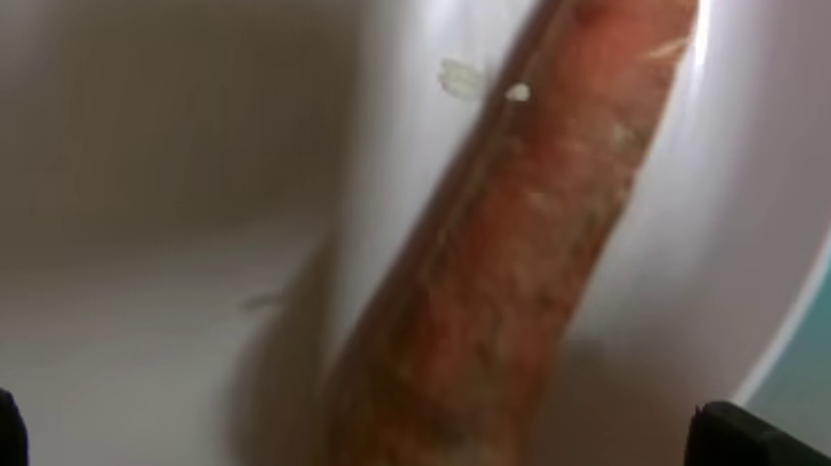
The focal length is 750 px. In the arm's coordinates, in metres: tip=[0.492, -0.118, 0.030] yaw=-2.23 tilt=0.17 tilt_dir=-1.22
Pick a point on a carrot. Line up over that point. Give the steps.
Carrot: at (444, 363)
Where the gripper would land: (345, 381)
Error right in the picture: about 0.013 m
Error up in the picture: about 0.006 m
Picture right, in the arm's axes = (cos(yaw), sin(yaw)) = (cos(-2.23), sin(-2.23)) = (-0.612, -0.790)
Picture up, in the arm's axes = (-sin(yaw), cos(yaw)) = (0.790, -0.612)
Move = error right * picture right + error up * picture up = 0.013 * (-0.612, -0.790) + 0.006 * (0.790, -0.612) = (-0.003, -0.014) m
New position = tip + move = (0.492, -0.118) + (-0.003, -0.014) = (0.489, -0.132) m
Distance to move = sqrt((-0.003)^2 + (-0.014)^2) = 0.014 m
Lined up already (within 0.02 m)? 0.014 < 0.02, so yes
